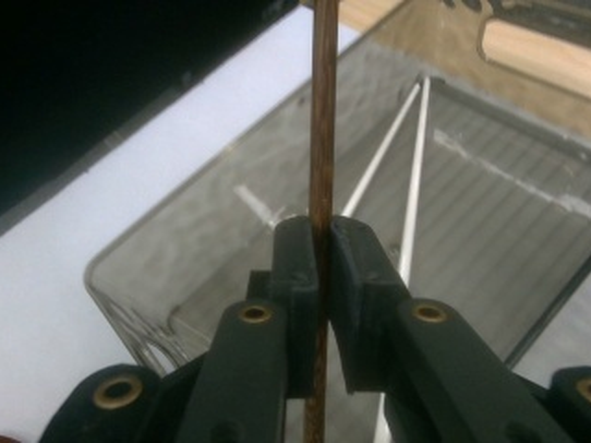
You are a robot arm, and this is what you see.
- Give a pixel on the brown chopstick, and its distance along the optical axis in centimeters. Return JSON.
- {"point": [320, 111], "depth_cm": 9.8}
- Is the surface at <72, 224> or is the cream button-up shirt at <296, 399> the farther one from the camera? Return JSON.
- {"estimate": null}
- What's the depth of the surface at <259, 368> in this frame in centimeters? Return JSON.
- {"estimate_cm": 5.6}
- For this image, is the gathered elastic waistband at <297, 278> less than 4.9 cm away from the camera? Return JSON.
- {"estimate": null}
